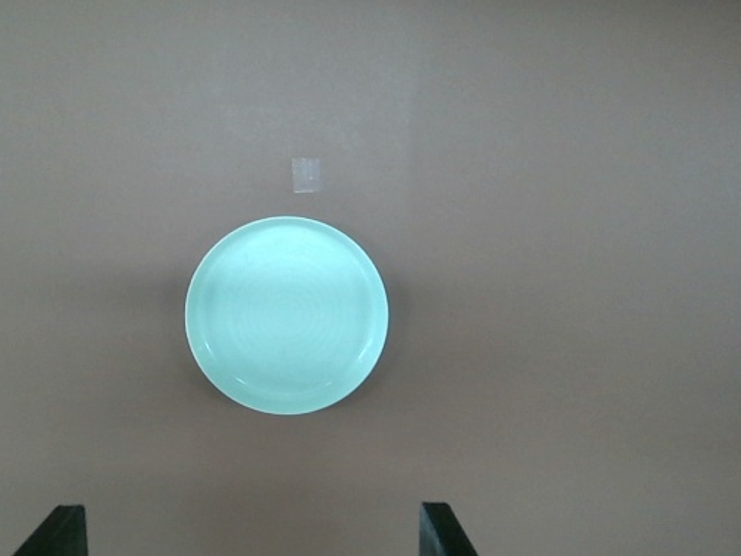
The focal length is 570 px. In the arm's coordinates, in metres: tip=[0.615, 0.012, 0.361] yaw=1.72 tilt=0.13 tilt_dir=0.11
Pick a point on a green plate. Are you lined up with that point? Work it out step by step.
Green plate: at (286, 314)
Going straight down, the gripper lands at: (279, 283)
Error right in the image ≈ 0.006 m
Error up in the image ≈ -0.029 m
Image right, in the arm's axes = (cos(yaw), sin(yaw)) = (cos(1.72), sin(1.72)) = (-0.149, 0.989)
Image up, in the arm's axes = (-sin(yaw), cos(yaw)) = (-0.989, -0.149)
Move = error right · image right + error up · image up = 0.006 · (-0.149, 0.989) + (-0.029) · (-0.989, -0.149) = (0.028, 0.010) m
Goal = tip + move = (0.615, 0.012) + (0.028, 0.010) = (0.643, 0.022) m
Distance to move = √(0.028² + 0.010²) = 0.030 m
Lined up (within 0.02 m)? 0.030 ≥ 0.02, so no
